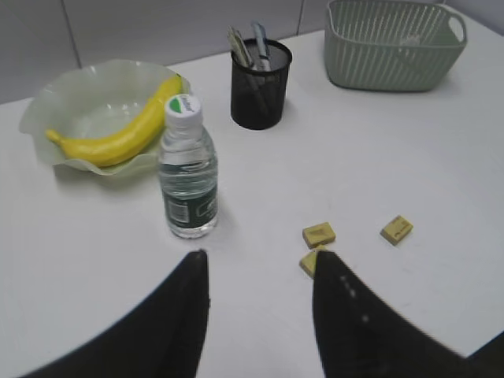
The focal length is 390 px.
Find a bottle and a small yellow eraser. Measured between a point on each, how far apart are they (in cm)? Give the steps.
Bottle: pixel (187, 157), depth ≈ 34.6 cm
Small yellow eraser: pixel (399, 227), depth ≈ 44.5 cm
Difference across the image ≈ 23.9 cm
Depth difference = 44.5 − 34.6 = 9.9 cm
Distance = √(difference across the image² + depth difference²) = √(23.9² + 9.9²) = 25.9 cm
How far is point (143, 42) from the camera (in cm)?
61.1
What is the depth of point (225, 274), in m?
0.407
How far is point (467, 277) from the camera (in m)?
0.422
